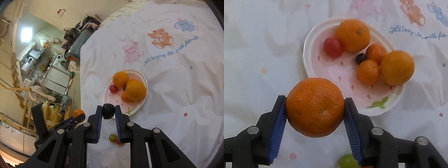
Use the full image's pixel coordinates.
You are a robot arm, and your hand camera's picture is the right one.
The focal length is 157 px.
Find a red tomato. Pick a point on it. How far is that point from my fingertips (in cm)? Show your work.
Where the fingertips would meet: at (314, 102), depth ~ 13.1 cm
Red tomato: at (333, 47), depth ~ 26.6 cm
Forward = object depth - fingertip depth = 26.6 - 13.1 = 13.5 cm
Right of the fingertips ~ 3.1 cm
Down from the fingertips ~ -5.9 cm
Distance = sqrt(forward**2 + right**2 + down**2) = sqrt(13.5**2 + 3.1**2 + (-5.9)**2) = 15.1 cm
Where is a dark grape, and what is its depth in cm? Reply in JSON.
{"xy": [360, 58], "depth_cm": 27.7}
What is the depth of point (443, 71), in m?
0.296
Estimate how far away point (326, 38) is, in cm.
27.3
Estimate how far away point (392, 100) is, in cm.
23.4
